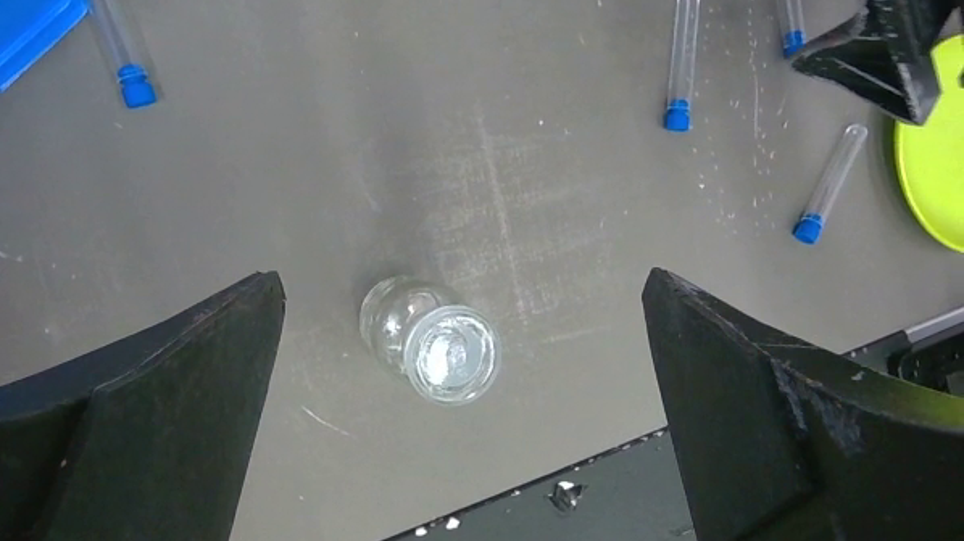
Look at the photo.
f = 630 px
If only the right half of the picture were blacked out, would the blue bin at (13, 28) be mostly blacked out too?
Answer: no
Which way, right or left, is the wrong direction to pan the camera to centre the blue bin at (13, 28)?
Answer: right
